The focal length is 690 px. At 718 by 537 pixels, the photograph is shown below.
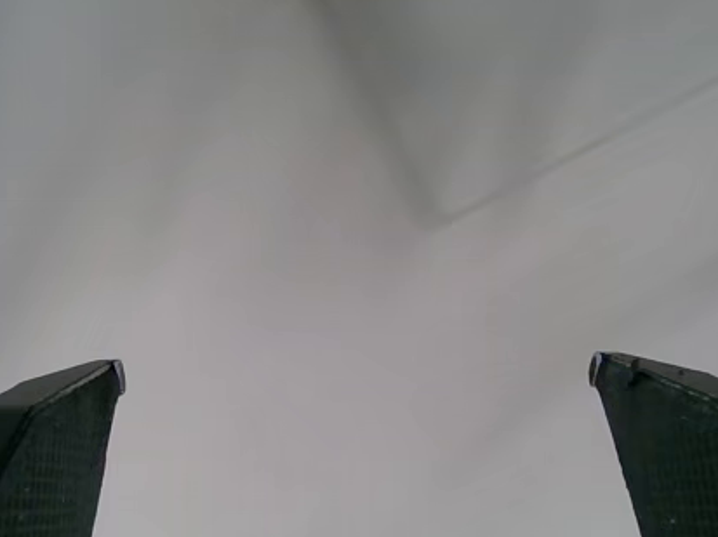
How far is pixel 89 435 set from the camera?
0.09 meters

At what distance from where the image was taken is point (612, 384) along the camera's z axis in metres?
0.10

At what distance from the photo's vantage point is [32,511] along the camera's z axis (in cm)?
6.8

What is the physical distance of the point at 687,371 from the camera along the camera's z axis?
8.9cm

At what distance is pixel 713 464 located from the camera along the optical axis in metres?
0.07

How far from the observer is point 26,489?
6.7 centimetres

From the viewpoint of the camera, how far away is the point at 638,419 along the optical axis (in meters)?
0.09

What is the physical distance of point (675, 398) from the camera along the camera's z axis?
8.2 cm
